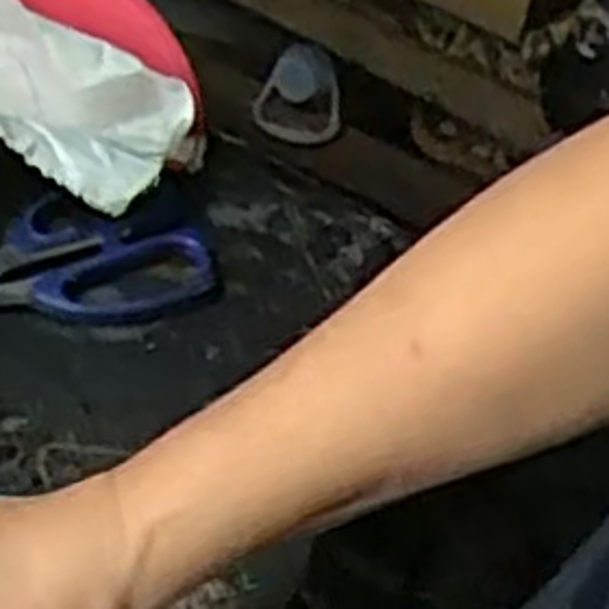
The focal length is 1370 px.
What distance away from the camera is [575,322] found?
378 mm

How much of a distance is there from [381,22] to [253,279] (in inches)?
25.10

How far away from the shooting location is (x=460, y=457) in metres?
0.393

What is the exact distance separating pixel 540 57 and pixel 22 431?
1.542 ft

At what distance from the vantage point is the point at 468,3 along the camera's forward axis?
1080mm

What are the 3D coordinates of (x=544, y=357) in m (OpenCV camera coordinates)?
(0.065, 0.015, 0.382)

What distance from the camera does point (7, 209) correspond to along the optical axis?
59.2 centimetres

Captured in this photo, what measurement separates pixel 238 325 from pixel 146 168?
7.6 cm

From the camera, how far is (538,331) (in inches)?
14.93

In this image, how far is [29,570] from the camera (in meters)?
0.381

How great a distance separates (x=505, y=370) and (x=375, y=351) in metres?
0.036

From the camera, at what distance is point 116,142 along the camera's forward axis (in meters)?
0.573

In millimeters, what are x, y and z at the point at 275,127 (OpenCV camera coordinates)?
(-30, -173, 1354)

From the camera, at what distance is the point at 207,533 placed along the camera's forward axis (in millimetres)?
387

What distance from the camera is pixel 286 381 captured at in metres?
0.398

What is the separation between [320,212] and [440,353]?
0.783ft

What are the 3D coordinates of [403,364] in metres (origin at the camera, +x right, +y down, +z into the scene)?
(0.027, 0.017, 0.384)
